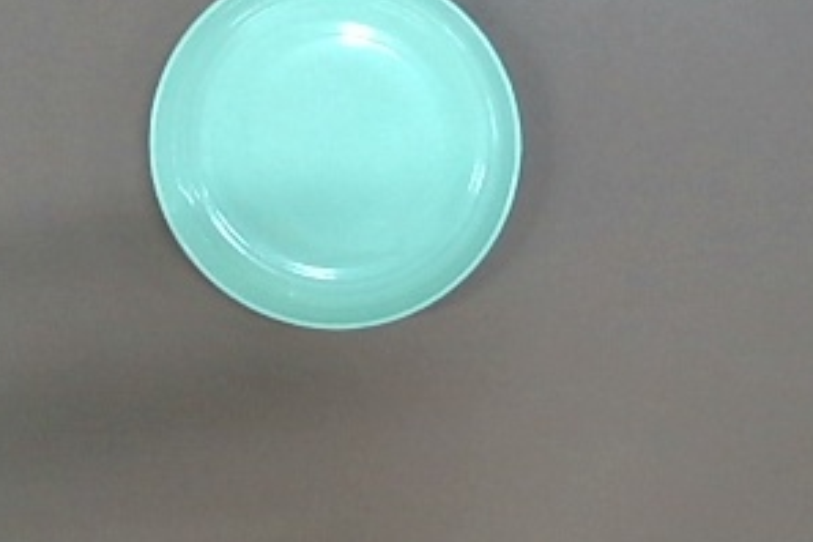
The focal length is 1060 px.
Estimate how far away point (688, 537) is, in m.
0.628
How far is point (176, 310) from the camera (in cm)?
60.6
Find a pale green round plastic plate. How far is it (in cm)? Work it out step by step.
Pixel: (338, 143)
Opposite edges: (204, 14), (465, 275)
Size in the image = √((465 - 204)² + (275 - 14)²) = 369 px
Real size ≈ 19.8 cm
Depth = focal length × real size / size in the image = 1060 × 19.8 / 369 = 56.9 cm
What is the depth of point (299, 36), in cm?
57.8
